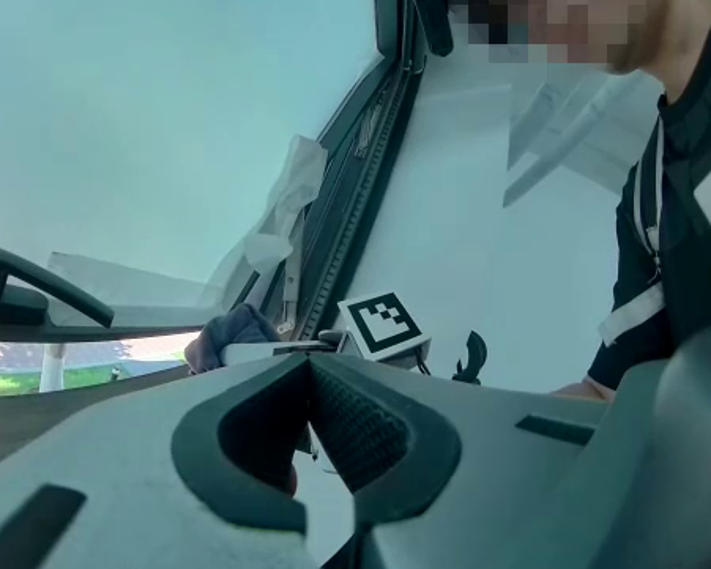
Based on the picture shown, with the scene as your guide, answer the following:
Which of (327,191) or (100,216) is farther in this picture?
(327,191)

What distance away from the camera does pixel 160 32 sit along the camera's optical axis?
0.302 feet

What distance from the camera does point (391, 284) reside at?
49.4 centimetres

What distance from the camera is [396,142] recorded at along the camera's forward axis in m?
0.494

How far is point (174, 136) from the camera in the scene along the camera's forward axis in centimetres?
18.0

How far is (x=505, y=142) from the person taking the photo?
49.9 centimetres

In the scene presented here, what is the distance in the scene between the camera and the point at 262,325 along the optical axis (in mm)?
255

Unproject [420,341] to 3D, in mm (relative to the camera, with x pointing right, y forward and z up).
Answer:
(56, 211, -49)

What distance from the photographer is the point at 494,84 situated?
0.510 meters

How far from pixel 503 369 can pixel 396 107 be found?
64.6cm

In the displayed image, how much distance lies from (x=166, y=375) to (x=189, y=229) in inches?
8.16

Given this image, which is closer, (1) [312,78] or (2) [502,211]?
(1) [312,78]

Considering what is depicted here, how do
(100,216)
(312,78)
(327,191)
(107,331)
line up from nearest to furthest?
(100,216) → (107,331) → (312,78) → (327,191)

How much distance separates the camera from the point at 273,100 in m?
0.283

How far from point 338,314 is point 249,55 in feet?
1.535

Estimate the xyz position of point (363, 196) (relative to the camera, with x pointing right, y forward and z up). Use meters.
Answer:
(0.020, 0.457, 0.175)

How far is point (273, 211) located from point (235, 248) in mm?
99
